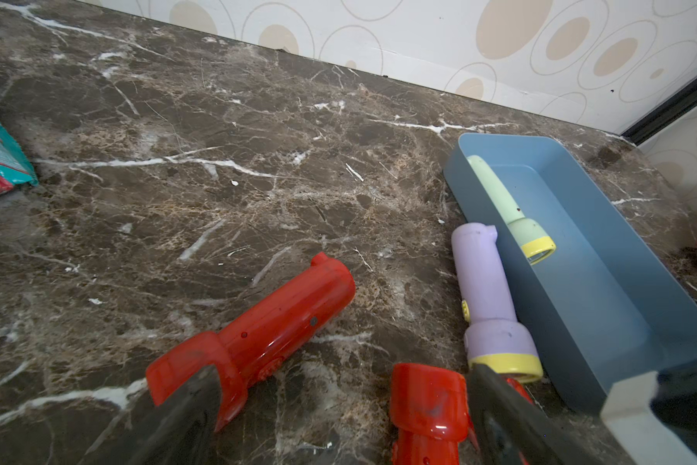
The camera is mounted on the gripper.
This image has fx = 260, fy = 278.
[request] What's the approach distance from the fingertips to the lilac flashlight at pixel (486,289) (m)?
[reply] ~0.103 m.
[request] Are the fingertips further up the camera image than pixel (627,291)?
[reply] No.
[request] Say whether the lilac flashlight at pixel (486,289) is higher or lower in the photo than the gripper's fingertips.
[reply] Higher.
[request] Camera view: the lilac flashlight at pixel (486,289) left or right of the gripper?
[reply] Right.
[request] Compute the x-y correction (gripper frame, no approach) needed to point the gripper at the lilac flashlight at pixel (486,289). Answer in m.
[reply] 0.114 m to the right / 0.043 m down.
